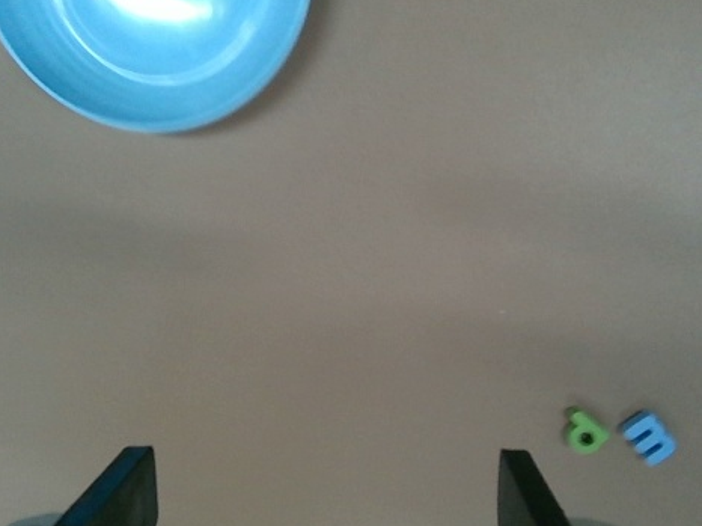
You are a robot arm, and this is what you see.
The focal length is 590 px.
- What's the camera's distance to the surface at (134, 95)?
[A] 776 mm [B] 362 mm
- B
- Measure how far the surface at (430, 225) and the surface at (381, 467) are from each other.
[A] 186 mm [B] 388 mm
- A
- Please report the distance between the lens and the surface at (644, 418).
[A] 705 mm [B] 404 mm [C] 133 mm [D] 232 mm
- B
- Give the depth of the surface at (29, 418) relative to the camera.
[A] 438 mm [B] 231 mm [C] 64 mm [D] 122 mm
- A
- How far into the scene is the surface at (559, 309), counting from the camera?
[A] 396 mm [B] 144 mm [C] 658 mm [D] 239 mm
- A
